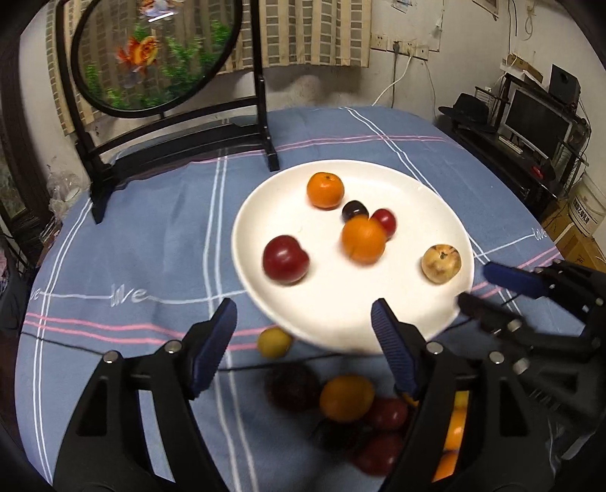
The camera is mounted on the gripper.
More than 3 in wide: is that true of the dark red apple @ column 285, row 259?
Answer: nope
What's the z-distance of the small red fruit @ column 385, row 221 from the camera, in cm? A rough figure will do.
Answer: In this image, the depth of the small red fruit @ column 385, row 221 is roughly 23 cm.
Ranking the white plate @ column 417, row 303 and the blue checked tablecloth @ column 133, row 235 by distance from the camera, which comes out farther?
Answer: For the white plate @ column 417, row 303 versus the blue checked tablecloth @ column 133, row 235, the deeper object is the blue checked tablecloth.
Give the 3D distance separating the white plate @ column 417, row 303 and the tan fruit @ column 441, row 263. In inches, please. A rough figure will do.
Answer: From the white plate @ column 417, row 303 to the tan fruit @ column 441, row 263 it is 2 in.
